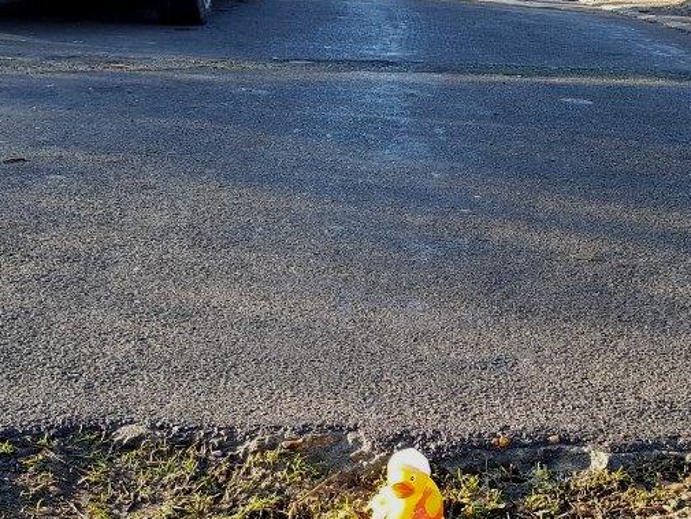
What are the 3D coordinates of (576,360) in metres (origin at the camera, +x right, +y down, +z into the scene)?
(0.52, 0.23, 2.97)

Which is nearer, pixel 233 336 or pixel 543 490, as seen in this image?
pixel 543 490

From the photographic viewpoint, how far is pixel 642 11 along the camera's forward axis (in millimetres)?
15989

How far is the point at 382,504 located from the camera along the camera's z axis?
221 cm

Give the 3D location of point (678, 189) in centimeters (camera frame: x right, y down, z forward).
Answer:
(121, -26, 478)

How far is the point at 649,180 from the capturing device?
4.93 metres

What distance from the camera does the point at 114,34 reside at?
9176 millimetres

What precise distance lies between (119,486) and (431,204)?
7.31 ft

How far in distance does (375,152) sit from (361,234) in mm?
1281

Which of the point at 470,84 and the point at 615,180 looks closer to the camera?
the point at 615,180

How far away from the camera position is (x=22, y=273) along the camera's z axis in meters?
3.52

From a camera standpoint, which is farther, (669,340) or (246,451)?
(669,340)

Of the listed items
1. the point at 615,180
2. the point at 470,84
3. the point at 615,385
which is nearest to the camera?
the point at 615,385

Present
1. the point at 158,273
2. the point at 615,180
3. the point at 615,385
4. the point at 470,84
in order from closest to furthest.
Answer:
the point at 615,385 < the point at 158,273 < the point at 615,180 < the point at 470,84

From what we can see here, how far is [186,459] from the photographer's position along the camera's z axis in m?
2.45

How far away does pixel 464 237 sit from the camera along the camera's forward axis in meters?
4.01

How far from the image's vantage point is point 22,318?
315cm

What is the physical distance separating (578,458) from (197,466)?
71 cm

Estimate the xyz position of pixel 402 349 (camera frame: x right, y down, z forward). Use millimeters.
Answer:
(131, 205, 3009)

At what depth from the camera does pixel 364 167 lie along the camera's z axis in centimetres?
494

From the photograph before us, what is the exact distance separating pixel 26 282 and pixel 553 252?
1493mm

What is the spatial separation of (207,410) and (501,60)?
6368mm

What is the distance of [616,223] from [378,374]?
1.65 meters
